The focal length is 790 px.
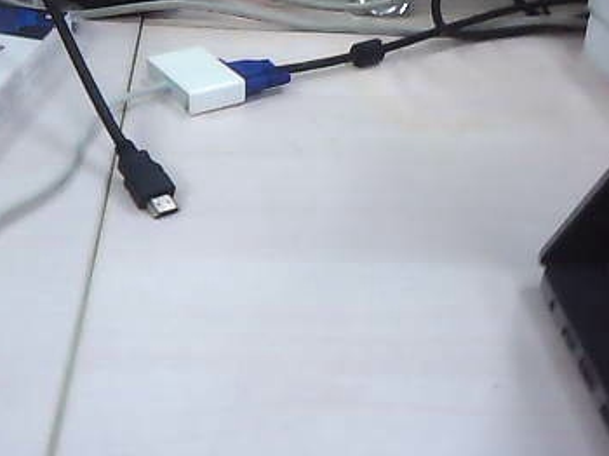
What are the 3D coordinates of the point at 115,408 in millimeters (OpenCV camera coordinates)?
(-66, 63, 270)

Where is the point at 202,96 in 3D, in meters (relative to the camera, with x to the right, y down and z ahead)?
(-0.059, -0.076, 0.456)

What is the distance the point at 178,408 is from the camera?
27.4 centimetres

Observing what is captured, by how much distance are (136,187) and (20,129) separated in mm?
96

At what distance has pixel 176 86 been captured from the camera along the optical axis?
0.462 m

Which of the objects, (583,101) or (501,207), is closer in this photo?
(501,207)

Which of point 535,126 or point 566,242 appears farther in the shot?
point 535,126

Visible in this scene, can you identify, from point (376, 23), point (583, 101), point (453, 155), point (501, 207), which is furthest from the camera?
point (376, 23)

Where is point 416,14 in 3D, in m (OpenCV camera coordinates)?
(0.085, -0.163, 0.613)

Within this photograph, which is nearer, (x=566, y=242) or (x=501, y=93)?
(x=566, y=242)

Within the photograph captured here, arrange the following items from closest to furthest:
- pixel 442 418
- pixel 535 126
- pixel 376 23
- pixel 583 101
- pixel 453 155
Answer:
1. pixel 442 418
2. pixel 453 155
3. pixel 535 126
4. pixel 583 101
5. pixel 376 23

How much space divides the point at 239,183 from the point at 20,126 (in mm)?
129

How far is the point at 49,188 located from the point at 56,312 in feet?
0.299

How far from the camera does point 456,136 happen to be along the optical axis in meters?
0.465

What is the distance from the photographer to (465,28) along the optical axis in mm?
596

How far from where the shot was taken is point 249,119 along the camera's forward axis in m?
0.460

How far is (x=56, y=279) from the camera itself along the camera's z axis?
323mm

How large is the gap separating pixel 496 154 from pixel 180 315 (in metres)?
0.223

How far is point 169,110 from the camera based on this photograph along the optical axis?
0.459 m

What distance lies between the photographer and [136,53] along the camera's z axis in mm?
522

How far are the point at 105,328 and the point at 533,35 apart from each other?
1.426 feet

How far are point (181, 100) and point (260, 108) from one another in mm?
47

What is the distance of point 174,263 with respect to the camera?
34.0 centimetres
